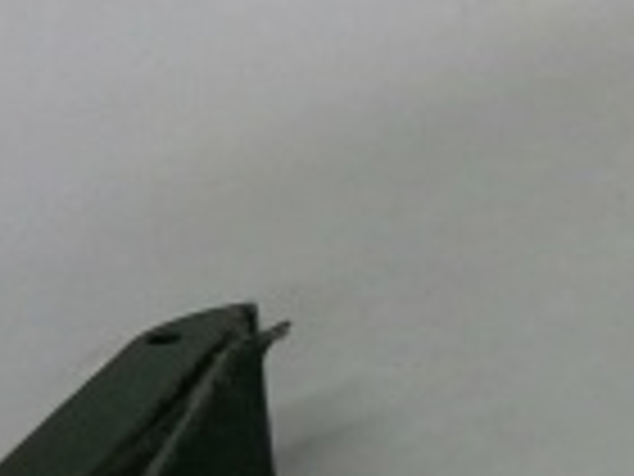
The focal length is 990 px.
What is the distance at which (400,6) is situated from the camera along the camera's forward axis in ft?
0.45

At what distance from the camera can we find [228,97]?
0.446ft

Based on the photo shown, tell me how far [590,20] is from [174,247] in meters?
0.06

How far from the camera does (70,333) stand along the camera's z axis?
123 mm

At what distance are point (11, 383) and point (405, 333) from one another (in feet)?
0.15

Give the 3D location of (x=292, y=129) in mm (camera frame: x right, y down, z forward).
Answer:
(-2, -14, 131)

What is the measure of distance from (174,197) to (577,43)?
0.183 ft

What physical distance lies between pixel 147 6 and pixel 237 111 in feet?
0.08

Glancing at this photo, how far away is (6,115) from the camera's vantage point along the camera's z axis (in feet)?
0.46

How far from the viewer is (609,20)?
131 millimetres

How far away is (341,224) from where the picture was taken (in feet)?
0.40

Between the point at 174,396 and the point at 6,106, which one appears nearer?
the point at 174,396

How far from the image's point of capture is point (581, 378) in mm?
107

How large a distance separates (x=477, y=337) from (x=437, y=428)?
1.2 cm

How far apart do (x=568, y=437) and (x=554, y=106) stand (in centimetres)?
4.5

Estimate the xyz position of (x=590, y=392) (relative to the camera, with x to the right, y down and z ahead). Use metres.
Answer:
(0.030, 0.017, 0.106)

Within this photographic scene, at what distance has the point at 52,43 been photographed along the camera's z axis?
146mm

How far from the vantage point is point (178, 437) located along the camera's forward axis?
0.249 feet

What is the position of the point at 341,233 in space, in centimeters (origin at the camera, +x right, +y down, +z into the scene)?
(0.4, 0.0, 12.2)
